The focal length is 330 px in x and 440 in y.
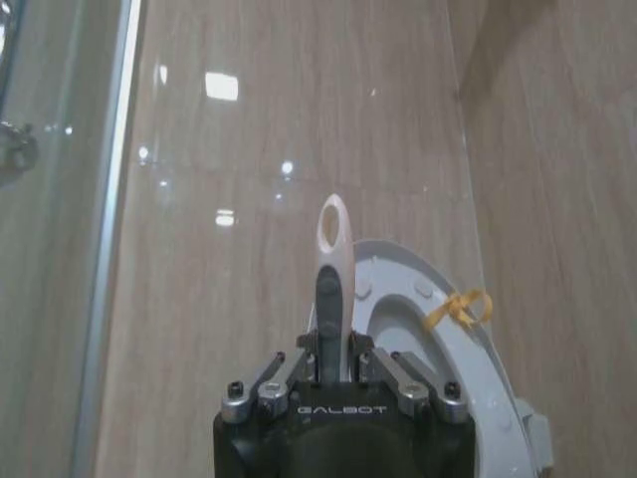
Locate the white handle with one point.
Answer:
(331,240)

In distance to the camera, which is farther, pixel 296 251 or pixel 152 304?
pixel 296 251

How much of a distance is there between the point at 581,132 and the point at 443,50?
2.113 feet

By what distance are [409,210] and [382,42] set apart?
51.9cm

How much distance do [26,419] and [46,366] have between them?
7.3cm

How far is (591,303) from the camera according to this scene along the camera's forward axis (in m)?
0.765

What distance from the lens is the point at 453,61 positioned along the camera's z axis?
1.296 metres

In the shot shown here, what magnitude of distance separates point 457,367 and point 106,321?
29.94 inches

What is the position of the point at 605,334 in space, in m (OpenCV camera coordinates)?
(0.656, 0.162, 0.735)

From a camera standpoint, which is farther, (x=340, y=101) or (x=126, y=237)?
(x=340, y=101)

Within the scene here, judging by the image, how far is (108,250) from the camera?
2.551ft

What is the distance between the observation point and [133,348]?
758 millimetres

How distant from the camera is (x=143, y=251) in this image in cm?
82.2

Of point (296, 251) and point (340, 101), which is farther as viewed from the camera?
point (340, 101)

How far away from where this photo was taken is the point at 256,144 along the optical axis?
975 mm

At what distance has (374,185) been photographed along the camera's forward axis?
1044 mm

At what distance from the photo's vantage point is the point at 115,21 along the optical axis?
88.7 cm

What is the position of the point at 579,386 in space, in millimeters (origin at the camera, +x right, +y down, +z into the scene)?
(634, 268, 781)
